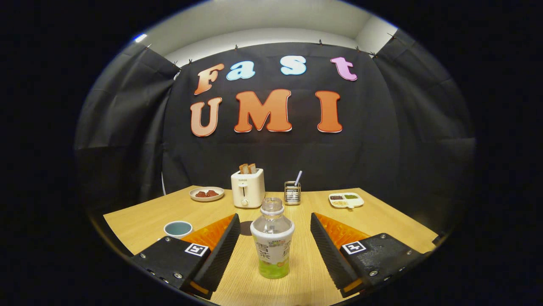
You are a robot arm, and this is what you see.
depth of the metal utensil holder seen at (292,192)

55.7 cm

What's the depth of the point at (206,106) in this frame?

81.6 cm

Say the depth of the divided white dish seen at (346,199).

49.9 cm

i need the depth for the dark round coaster seen at (245,228)

34.3 cm

In this picture, how far from the camera is the white toaster seen at (247,188)?

49.9 cm

